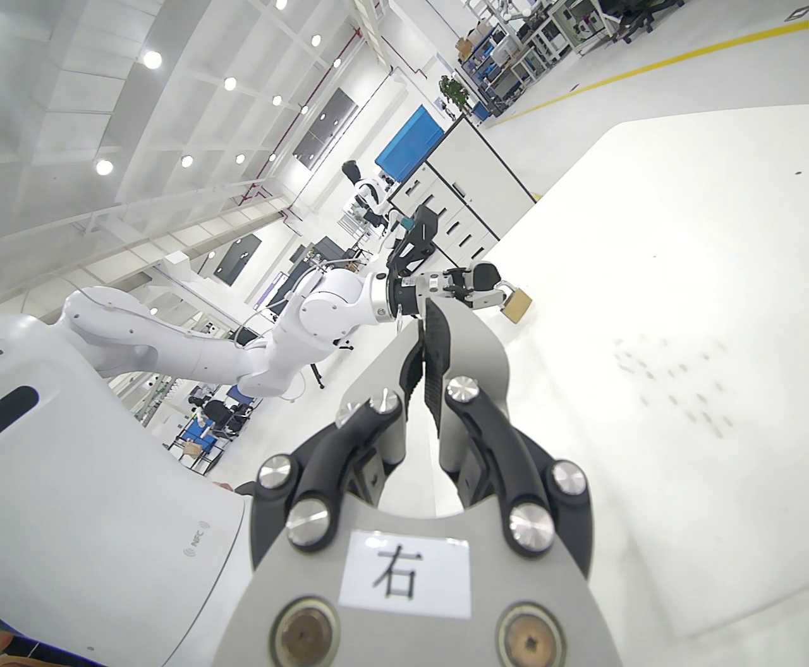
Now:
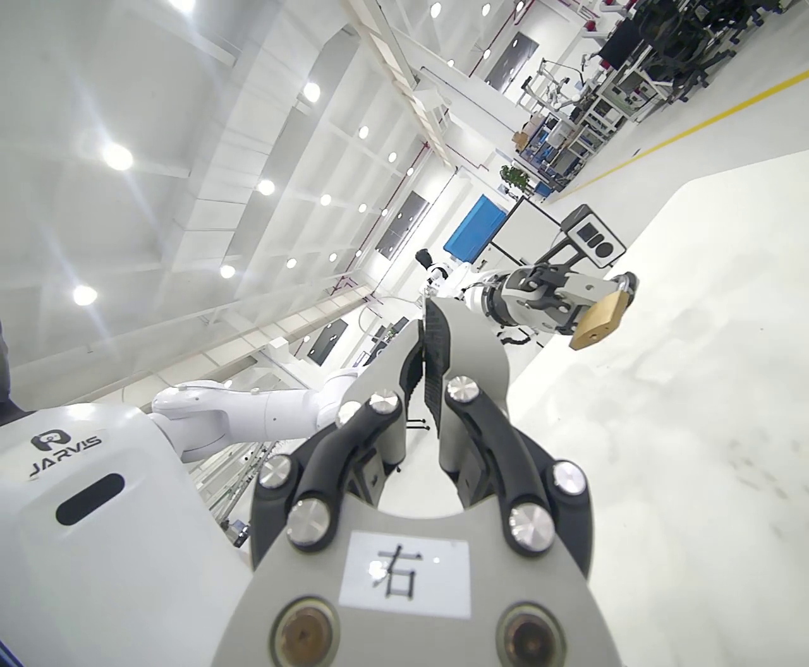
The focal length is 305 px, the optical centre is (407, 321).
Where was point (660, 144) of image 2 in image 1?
[592, 83]
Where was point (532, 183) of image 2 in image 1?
[471, 102]
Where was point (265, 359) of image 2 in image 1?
[161, 276]
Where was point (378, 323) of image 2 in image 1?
[297, 242]
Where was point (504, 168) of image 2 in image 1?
[444, 78]
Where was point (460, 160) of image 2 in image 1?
[396, 59]
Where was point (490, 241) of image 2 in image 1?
[425, 160]
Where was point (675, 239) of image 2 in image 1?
[600, 179]
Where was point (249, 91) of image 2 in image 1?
out of view
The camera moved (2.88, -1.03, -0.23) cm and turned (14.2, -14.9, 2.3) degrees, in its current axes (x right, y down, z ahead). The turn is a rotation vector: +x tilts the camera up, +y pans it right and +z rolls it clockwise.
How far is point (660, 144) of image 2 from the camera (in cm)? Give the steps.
In image 1: (592, 83)
Lens distortion: too large to triangulate
Depth by eye ~ 275.8 cm
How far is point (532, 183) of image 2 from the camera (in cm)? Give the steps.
In image 1: (471, 102)
Lens distortion: small
Without the rotation = (471, 102) rotated by (-14.2, 14.9, -2.3) degrees = (538, 185)
Disparity in x = 538 - 532 = 6 px, too small to triangulate
Depth by eye ~ 543.2 cm
